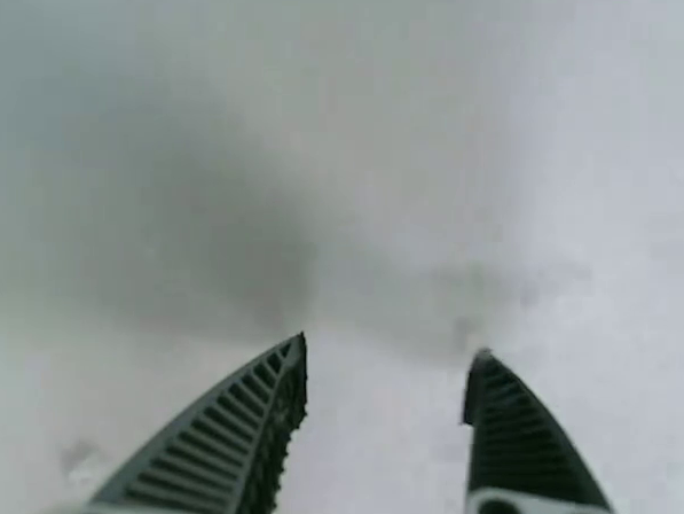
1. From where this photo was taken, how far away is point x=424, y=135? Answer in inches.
approximately 4.6 in
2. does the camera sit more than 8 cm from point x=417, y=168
yes
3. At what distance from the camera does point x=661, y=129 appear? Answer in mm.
approximately 116 mm
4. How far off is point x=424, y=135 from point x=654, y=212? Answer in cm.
approximately 5.6 cm
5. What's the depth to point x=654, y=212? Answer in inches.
approximately 4.8 in
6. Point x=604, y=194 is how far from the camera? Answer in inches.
approximately 4.7 in
